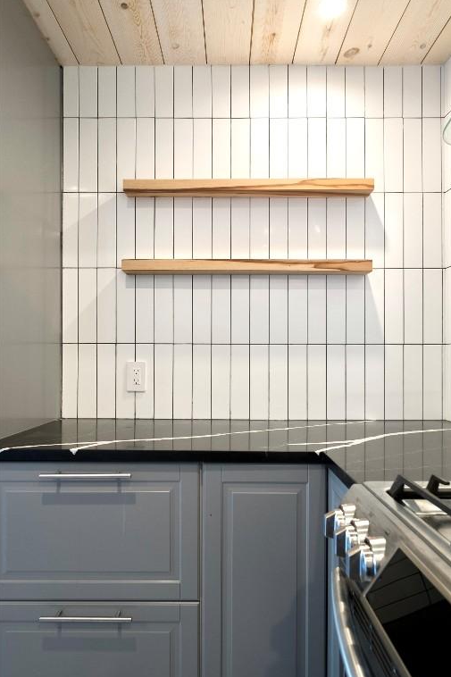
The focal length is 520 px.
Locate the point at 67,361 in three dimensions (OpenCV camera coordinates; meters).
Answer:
(-0.61, 0.09, 2.00)

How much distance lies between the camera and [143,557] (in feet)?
4.49

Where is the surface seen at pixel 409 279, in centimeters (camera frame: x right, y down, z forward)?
(70, -23, 199)

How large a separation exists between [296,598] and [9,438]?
94cm

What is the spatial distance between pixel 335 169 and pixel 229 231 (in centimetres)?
47

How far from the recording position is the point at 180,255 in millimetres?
1986

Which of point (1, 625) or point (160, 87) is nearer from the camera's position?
point (1, 625)

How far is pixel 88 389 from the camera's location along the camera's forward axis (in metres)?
1.99

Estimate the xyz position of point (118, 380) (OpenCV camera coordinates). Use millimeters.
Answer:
(-409, 162, 1989)

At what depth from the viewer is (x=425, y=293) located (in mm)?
1992

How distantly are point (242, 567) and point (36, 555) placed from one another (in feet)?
1.79

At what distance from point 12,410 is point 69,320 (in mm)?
486

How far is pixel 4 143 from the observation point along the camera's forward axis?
1570 mm

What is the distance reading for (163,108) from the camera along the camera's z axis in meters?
2.01

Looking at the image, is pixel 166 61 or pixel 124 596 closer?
pixel 124 596

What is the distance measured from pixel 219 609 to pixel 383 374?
1.05m

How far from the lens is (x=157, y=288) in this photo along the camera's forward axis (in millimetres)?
1989

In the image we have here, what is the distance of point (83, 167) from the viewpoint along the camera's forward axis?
6.60 feet

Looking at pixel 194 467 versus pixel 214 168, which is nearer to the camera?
pixel 194 467

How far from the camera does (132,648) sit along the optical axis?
54.0 inches

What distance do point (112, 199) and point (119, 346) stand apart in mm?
564
